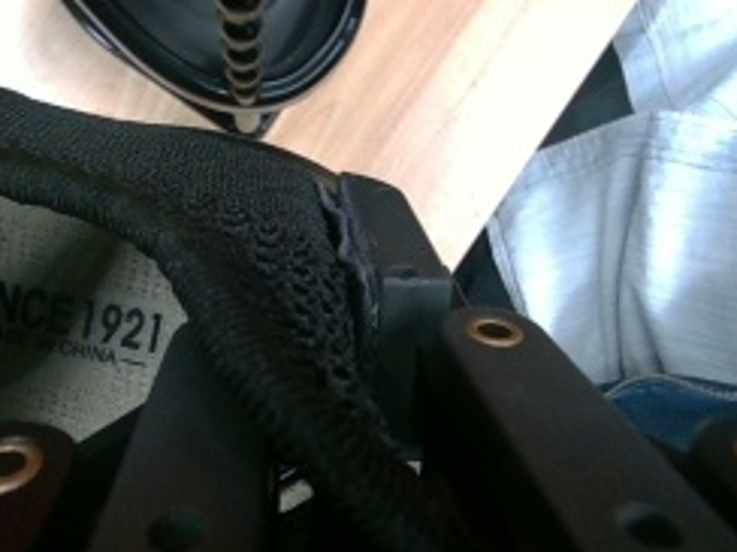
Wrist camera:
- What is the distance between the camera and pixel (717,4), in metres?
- 0.520 m
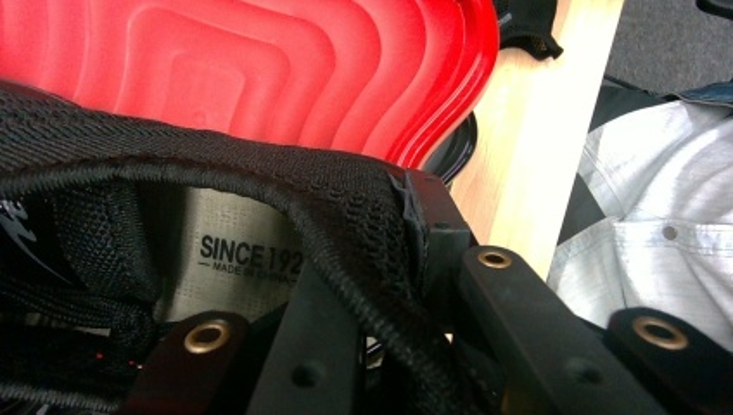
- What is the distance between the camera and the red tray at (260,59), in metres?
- 0.202 m
